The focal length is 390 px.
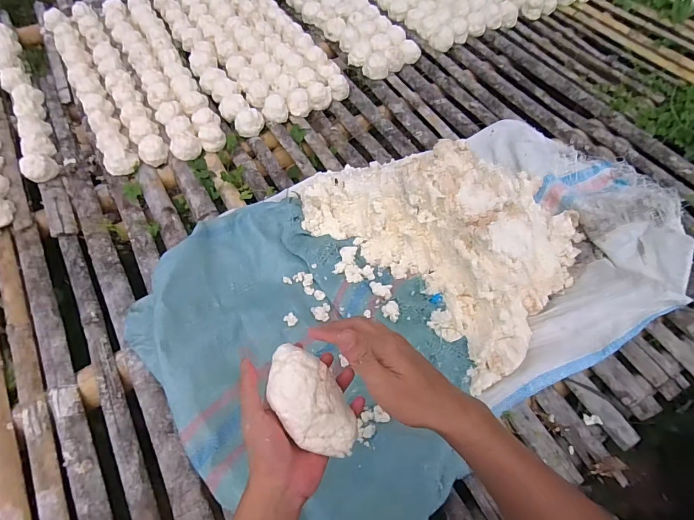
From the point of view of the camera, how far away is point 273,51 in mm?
1146

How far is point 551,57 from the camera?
1148 millimetres

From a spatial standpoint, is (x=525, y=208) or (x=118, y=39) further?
(x=118, y=39)

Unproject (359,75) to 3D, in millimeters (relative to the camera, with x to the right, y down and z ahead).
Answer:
(37, -552, 1156)

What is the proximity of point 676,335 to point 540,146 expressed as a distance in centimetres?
45.8

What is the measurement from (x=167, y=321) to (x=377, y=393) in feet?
1.444

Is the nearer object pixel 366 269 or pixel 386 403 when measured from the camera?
pixel 386 403

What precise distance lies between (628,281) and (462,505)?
0.465 metres

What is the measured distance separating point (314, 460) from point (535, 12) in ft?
4.714

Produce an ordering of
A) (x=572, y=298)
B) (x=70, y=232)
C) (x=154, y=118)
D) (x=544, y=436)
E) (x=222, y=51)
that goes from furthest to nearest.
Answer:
(x=222, y=51) → (x=154, y=118) → (x=70, y=232) → (x=572, y=298) → (x=544, y=436)

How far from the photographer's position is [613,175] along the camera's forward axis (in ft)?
2.832

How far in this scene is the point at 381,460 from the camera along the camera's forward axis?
58.7 centimetres

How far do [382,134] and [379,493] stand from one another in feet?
2.719

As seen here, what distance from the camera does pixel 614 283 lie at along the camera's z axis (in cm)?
68.9

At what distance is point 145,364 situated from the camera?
71.0cm

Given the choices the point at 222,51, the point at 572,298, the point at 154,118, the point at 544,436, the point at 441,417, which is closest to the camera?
the point at 441,417

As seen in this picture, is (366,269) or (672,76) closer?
(366,269)

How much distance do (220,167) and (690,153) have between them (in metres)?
1.131

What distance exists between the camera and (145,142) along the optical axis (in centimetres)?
95.6

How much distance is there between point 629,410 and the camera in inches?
25.46

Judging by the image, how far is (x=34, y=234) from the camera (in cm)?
87.0

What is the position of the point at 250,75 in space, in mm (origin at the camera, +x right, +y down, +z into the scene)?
(-270, -518, 1088)

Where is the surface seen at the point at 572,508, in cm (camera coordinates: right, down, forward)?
(18.0, 19.9, 31.1)
